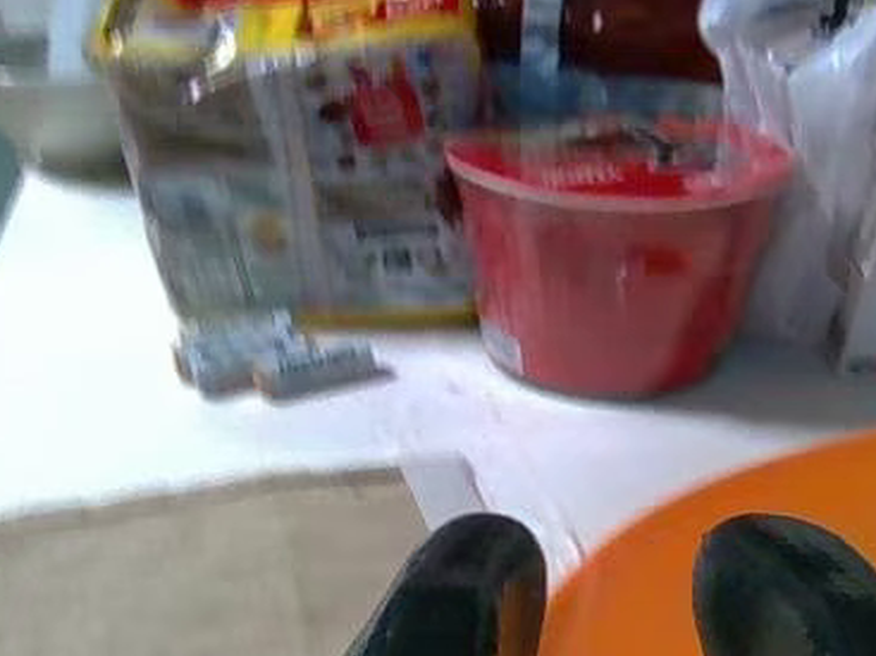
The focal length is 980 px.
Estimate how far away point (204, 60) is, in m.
0.363
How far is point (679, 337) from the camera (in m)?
0.364
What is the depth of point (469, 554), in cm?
9.1
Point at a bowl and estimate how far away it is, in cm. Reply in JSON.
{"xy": [617, 234], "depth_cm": 33.1}
